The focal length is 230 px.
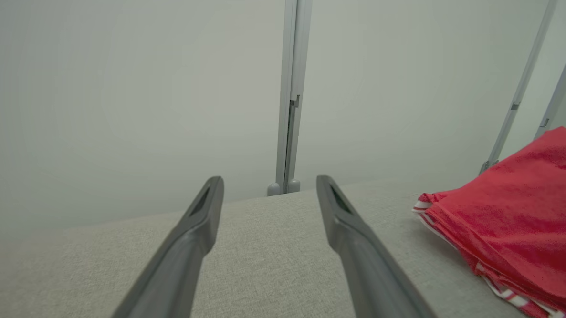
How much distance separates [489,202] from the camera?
0.853 feet

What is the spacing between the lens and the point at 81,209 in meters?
0.546

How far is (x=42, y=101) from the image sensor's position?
44.8 centimetres

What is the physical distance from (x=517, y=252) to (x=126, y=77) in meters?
0.693

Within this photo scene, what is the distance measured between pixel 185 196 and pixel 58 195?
0.951ft

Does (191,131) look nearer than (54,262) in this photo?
No

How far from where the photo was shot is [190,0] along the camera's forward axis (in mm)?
489

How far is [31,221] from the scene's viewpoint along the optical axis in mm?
509

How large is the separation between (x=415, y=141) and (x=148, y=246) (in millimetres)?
932

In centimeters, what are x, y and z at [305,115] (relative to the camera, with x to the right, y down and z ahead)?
(6.6, -13.1, 69.4)

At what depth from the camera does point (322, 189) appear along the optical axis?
0.099 metres

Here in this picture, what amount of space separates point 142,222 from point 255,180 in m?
0.396

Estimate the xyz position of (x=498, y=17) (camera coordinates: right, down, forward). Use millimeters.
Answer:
(780, -510, 822)

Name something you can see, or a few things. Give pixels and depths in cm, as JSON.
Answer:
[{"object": "red garment", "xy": [519, 222], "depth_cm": 23.9}]

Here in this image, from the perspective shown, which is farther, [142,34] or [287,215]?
[142,34]

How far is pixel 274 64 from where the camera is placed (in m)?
0.605

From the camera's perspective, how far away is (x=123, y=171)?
1.817 feet

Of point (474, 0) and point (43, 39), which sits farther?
point (474, 0)
